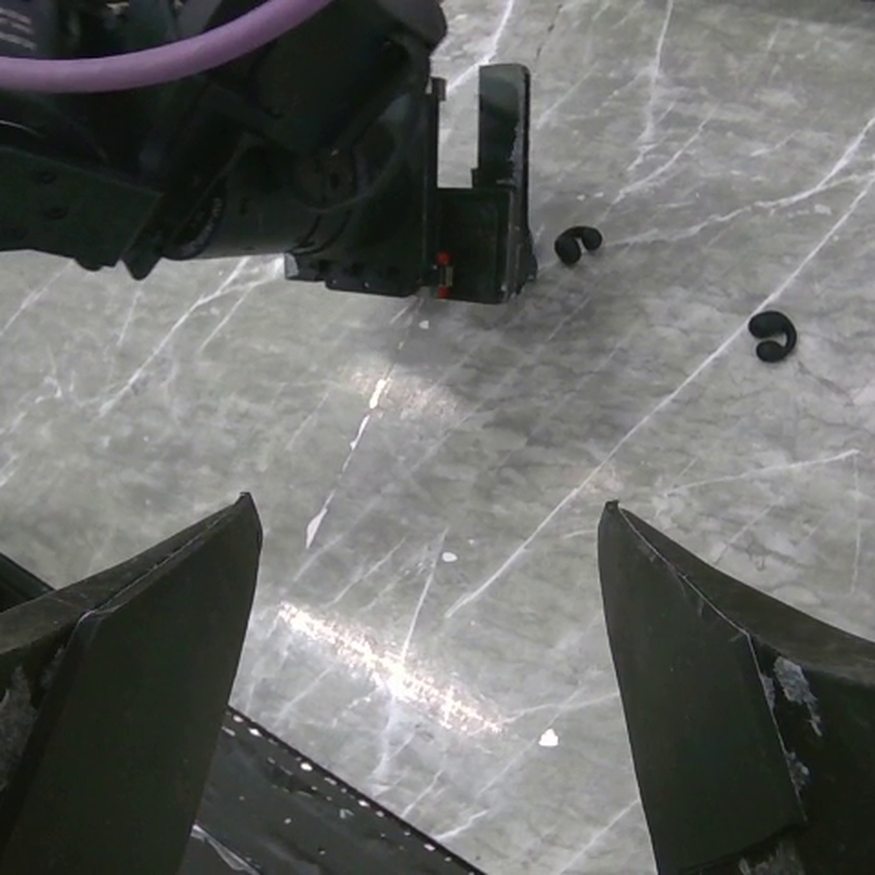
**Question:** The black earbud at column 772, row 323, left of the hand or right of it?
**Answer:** Right.

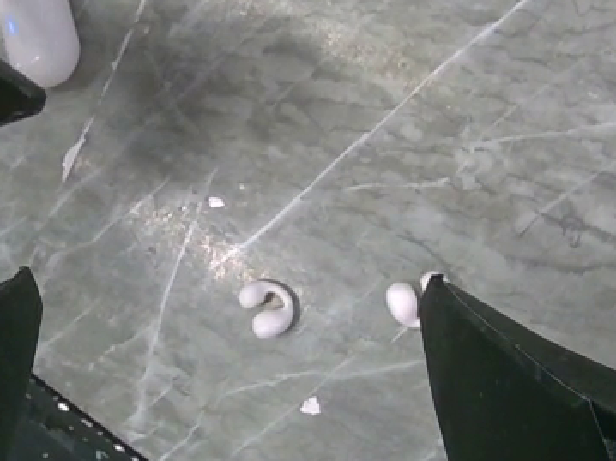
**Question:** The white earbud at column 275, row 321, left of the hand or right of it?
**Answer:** Right.

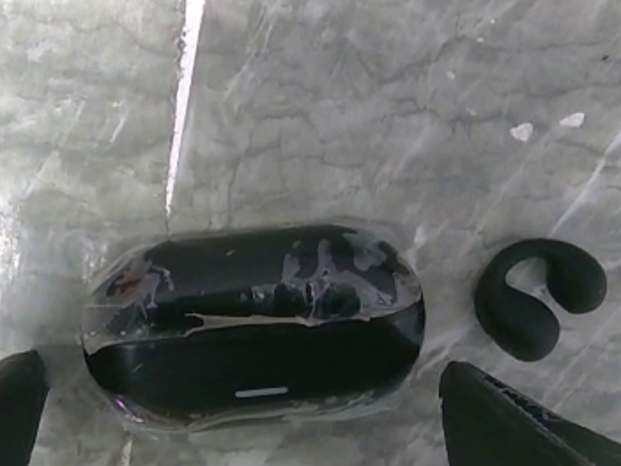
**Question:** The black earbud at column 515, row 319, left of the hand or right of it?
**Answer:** Right.

